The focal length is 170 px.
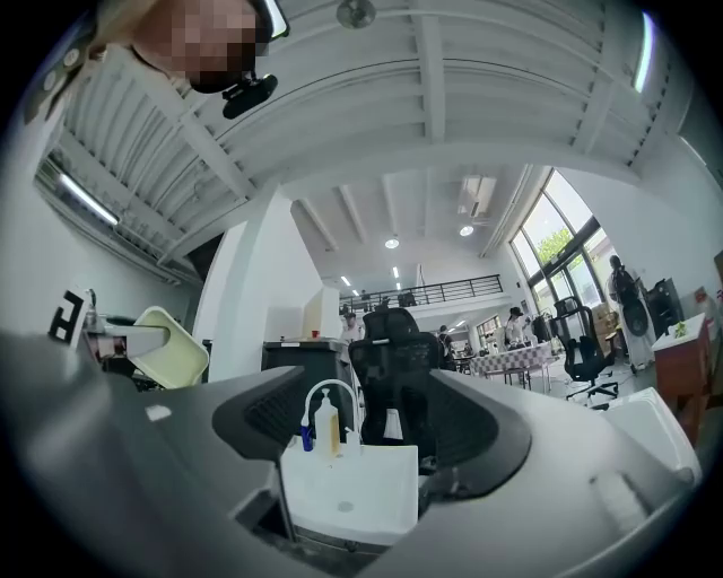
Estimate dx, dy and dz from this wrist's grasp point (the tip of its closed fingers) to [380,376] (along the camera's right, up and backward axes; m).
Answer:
(0.091, -0.438, -0.749)

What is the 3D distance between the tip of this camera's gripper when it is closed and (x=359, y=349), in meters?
0.871

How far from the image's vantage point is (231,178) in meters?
1.216

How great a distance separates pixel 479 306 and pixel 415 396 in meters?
5.943

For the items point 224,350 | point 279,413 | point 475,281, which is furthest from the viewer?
point 475,281

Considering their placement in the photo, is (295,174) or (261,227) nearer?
(261,227)

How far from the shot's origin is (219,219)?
152.9 cm

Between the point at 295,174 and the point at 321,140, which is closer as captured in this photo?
the point at 321,140

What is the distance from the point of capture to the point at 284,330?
2.303 metres

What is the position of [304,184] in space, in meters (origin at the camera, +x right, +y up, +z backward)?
(-0.535, 0.901, -1.341)

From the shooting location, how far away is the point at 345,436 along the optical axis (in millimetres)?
793

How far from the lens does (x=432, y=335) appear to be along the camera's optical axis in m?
0.733

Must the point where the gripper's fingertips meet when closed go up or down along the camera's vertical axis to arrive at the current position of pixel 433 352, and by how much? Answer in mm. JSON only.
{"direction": "down", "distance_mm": 257}

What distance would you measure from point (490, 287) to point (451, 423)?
7198mm

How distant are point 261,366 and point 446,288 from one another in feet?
20.403

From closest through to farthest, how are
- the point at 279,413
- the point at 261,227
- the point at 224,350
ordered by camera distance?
the point at 279,413 < the point at 224,350 < the point at 261,227

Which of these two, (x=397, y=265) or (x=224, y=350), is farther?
(x=397, y=265)

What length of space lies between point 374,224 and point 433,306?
3.570 m

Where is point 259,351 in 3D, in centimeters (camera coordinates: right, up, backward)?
(-65.6, -41.1, -92.6)

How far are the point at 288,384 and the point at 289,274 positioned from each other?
2.863 m

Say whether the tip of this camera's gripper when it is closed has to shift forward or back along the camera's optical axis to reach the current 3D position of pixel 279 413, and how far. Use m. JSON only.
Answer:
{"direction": "back", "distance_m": 0.046}

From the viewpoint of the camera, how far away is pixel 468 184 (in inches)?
149.64

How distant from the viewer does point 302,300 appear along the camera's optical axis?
2953 millimetres

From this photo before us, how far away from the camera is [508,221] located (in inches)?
165.48

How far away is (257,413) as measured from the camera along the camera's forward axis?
0.048 m

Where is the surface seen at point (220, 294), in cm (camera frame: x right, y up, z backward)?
(-147.7, -8.6, -144.8)

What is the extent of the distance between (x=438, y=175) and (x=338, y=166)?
3911 mm
